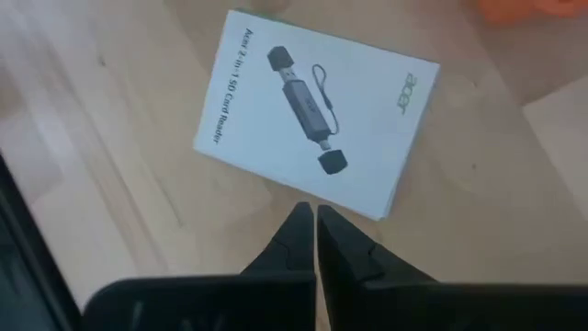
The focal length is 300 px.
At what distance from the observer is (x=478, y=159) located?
0.520ft

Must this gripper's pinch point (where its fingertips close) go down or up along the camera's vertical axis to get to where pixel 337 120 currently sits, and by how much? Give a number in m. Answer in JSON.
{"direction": "up", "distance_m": 0.042}

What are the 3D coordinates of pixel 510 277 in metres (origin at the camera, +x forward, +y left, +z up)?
(0.160, -0.118, -0.061)

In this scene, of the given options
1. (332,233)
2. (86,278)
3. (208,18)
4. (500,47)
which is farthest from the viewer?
(86,278)

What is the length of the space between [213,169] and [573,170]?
0.654 feet

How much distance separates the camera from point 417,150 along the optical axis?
0.17 meters

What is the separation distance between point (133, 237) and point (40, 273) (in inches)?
3.61

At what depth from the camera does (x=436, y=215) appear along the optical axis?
0.17 meters

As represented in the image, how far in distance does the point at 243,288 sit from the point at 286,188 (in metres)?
0.15

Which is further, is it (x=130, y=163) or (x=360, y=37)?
(x=130, y=163)

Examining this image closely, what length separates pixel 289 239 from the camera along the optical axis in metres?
0.07

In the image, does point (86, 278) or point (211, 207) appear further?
point (86, 278)

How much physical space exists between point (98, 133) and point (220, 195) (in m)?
0.10

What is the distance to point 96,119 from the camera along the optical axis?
0.21 metres

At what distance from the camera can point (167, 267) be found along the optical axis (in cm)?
21.2

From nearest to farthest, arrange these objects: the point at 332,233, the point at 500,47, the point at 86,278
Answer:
1. the point at 332,233
2. the point at 500,47
3. the point at 86,278

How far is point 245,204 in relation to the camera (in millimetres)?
192

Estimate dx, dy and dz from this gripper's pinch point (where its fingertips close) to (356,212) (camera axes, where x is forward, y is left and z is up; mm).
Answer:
(66, -26, -9)

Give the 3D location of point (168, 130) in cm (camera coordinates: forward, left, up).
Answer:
(20.1, 8.4, 2.4)

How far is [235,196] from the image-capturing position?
19.4cm

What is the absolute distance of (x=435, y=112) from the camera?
0.16 metres

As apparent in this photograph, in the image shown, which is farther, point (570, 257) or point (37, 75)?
point (37, 75)

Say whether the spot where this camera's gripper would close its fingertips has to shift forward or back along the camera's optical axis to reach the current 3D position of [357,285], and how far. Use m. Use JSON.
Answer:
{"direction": "back", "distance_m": 0.043}

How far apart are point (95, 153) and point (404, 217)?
219 mm

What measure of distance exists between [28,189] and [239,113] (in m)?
0.20

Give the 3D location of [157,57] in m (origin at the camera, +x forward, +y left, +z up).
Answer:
(0.198, 0.090, 0.072)

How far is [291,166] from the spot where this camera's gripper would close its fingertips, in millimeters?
61
